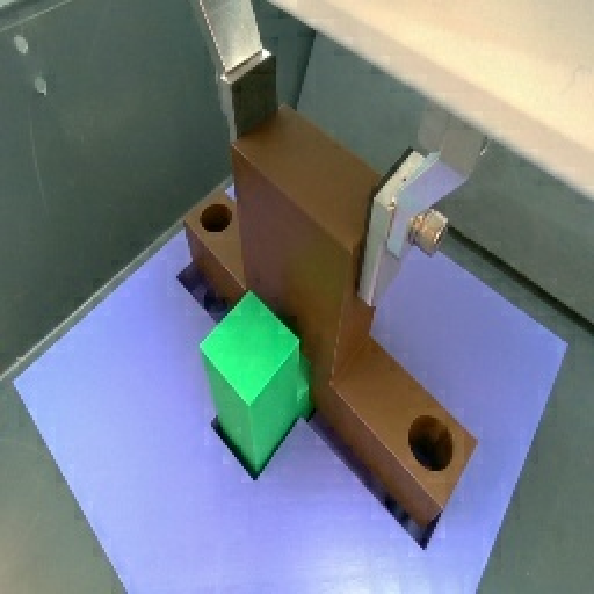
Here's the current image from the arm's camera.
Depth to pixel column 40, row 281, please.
~0.26 meters

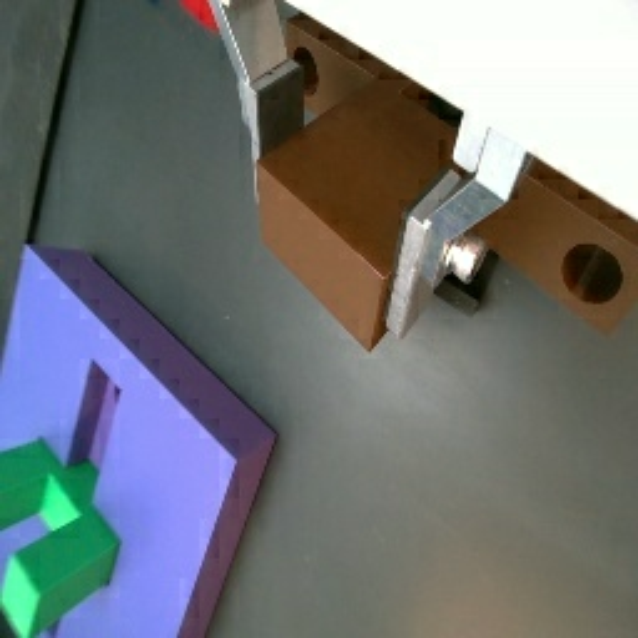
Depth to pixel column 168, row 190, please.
~0.32 meters

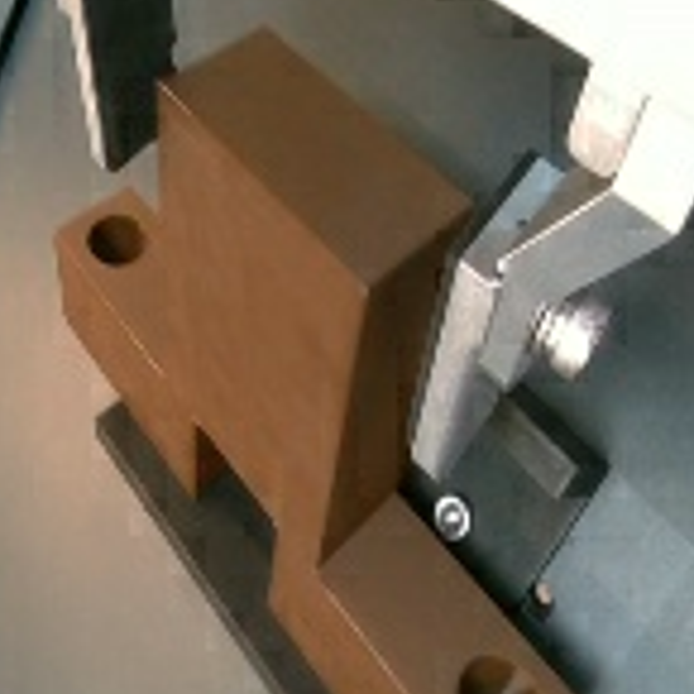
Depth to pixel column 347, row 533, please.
~0.18 meters

